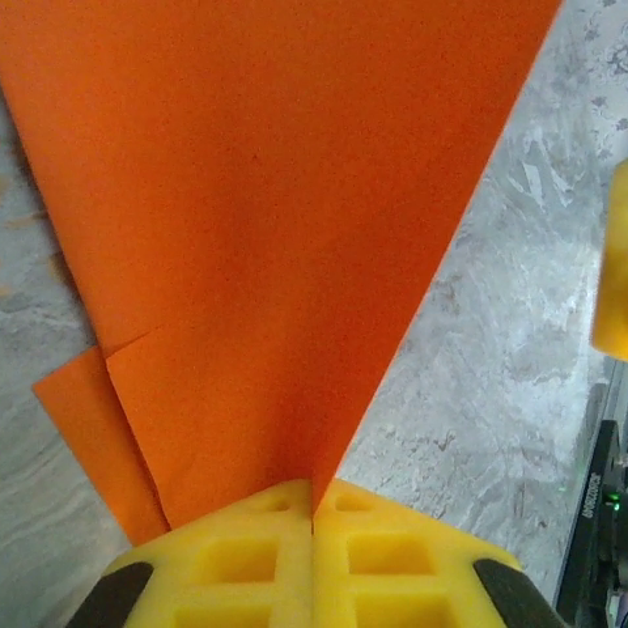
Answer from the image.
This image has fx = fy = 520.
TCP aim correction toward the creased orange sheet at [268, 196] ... left 1cm; up 5cm
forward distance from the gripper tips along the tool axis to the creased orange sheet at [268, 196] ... 2cm
